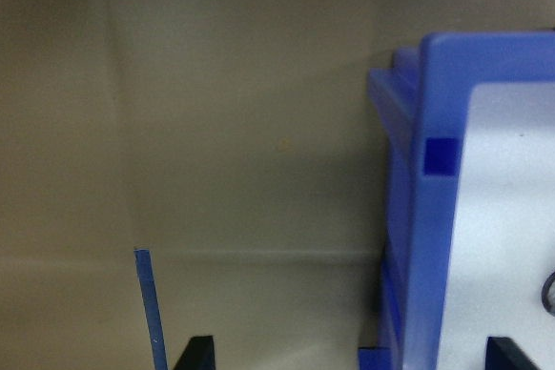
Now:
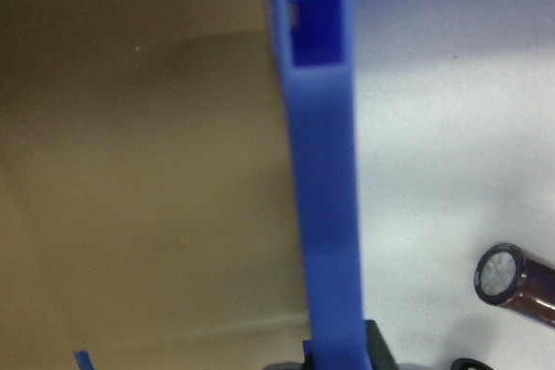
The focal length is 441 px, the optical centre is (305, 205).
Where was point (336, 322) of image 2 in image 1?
moved
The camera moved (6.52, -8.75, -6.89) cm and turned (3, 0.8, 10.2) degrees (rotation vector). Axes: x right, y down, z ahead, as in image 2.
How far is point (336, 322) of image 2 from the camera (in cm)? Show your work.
Same point in image 1: it moved, so can't triangulate
Depth ≈ 9.6 cm
